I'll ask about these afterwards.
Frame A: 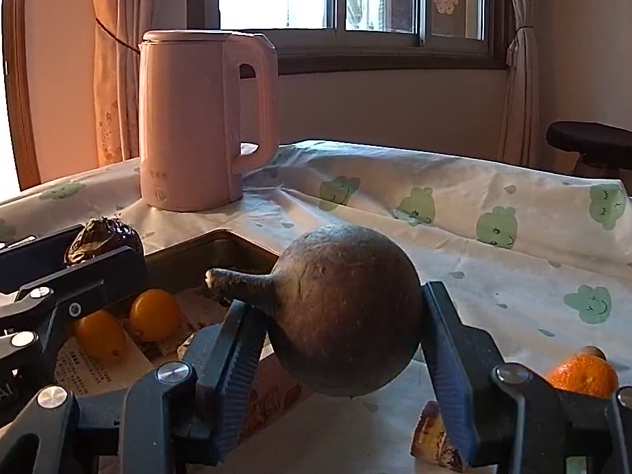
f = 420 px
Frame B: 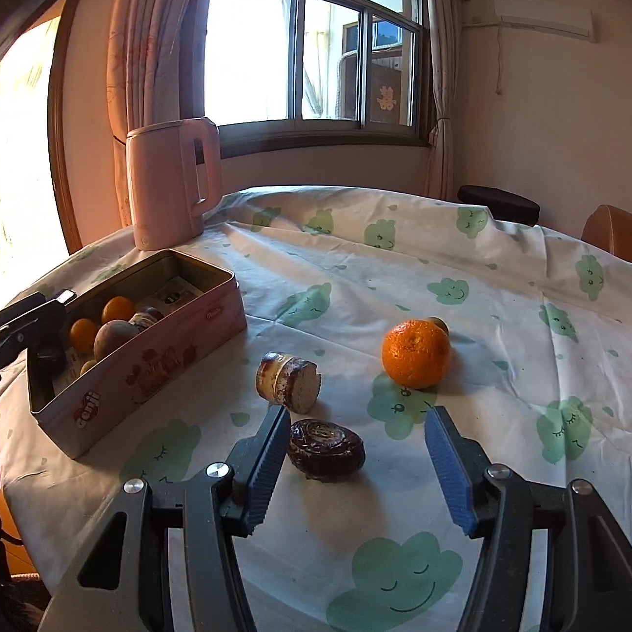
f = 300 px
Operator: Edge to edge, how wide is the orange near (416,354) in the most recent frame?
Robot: 1.8 inches
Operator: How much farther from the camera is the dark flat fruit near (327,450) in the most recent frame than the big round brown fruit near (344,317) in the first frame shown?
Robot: 1.5 inches
